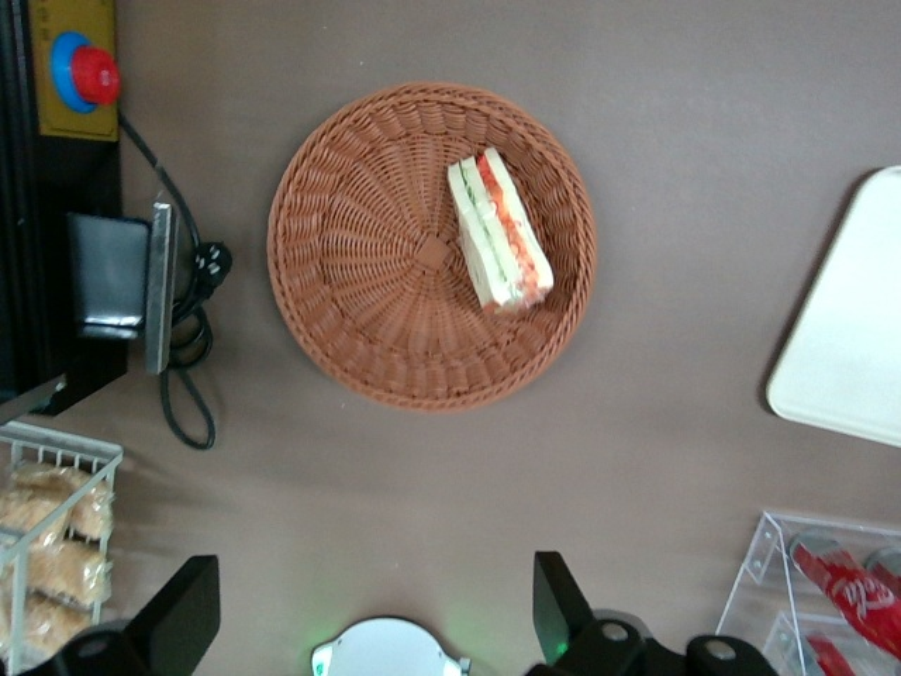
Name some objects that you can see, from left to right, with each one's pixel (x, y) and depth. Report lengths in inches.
1. white wire basket: [24, 442], 22.4 in
2. packaged bread: [49, 624], 23.4 in
3. packaged bread: [71, 572], 22.8 in
4. black machine: [80, 280], 18.6 in
5. packaged bread: [92, 516], 22.3 in
6. red emergency stop button: [95, 73], 16.5 in
7. round wicker basket: [366, 272], 20.6 in
8. wrapped sandwich: [507, 266], 16.9 in
9. clear plastic bin: [772, 606], 25.7 in
10. white tray: [838, 369], 22.2 in
11. red soda can: [867, 604], 20.9 in

